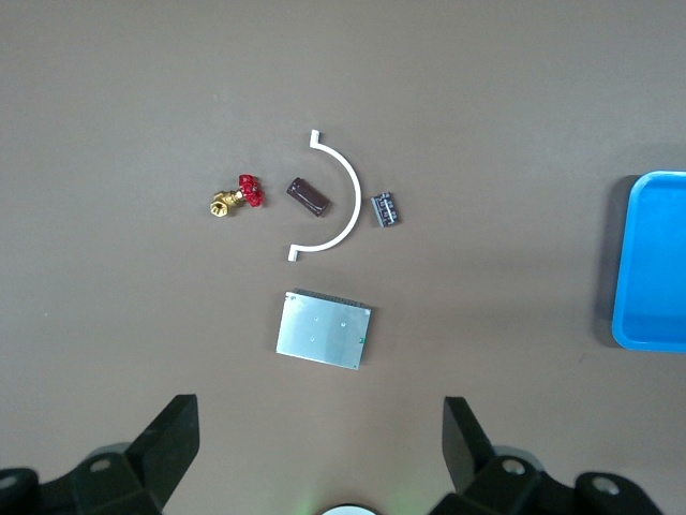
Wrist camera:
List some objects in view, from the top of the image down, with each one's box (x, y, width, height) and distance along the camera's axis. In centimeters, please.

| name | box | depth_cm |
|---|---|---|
| white curved handle | [288, 130, 73, 132] | 60.8 |
| blue plastic tray | [612, 172, 74, 181] | 63.5 |
| brass valve | [210, 175, 54, 42] | 60.2 |
| black capacitor | [286, 177, 44, 40] | 61.8 |
| silver metal box | [277, 289, 94, 80] | 63.3 |

